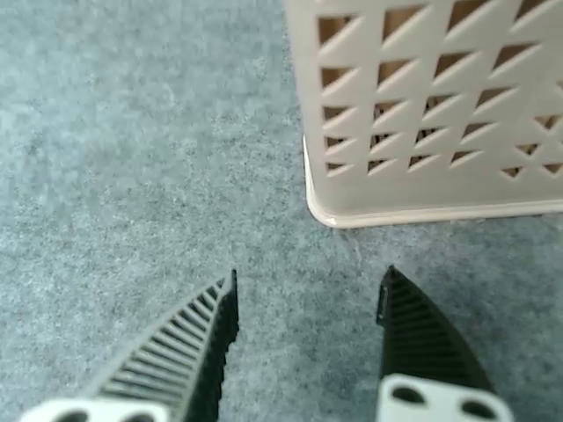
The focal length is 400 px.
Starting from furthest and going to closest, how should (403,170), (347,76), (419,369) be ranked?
(403,170) > (347,76) > (419,369)

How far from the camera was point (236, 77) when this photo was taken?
0.798ft

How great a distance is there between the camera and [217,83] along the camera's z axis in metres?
0.243

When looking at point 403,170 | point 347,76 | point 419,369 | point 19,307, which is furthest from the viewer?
point 19,307

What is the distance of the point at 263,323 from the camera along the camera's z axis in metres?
0.173

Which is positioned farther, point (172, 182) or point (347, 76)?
point (172, 182)

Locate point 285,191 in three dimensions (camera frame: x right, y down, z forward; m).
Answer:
(0.003, -0.010, 0.201)

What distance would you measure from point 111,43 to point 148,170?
117 mm

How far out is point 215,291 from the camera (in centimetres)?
11.0

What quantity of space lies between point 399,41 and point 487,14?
2.0 centimetres

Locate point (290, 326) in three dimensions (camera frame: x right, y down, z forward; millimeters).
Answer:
(5, 50, 171)

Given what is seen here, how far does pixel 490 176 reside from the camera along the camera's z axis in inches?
6.00

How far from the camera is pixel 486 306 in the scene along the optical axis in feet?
0.533

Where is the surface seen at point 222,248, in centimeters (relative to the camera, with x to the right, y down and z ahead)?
(-2.8, 1.8, 19.3)

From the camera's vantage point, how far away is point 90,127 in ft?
0.796

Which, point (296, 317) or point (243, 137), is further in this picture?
point (243, 137)

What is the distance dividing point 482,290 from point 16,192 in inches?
9.75

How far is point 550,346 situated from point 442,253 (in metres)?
0.052

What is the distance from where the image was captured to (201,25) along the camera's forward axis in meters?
0.270

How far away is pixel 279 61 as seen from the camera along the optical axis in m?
0.245

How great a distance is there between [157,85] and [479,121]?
19.5cm

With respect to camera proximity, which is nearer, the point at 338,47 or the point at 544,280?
the point at 338,47

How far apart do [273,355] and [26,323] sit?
4.76 inches
